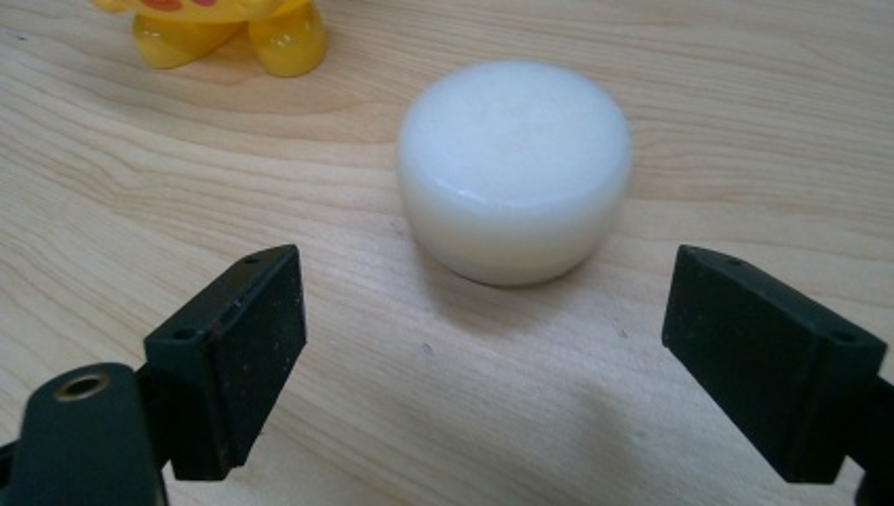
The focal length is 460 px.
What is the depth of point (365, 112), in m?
0.184
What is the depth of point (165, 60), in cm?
20.5
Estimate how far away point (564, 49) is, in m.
0.198
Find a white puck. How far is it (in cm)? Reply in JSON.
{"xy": [517, 163], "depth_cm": 11.6}
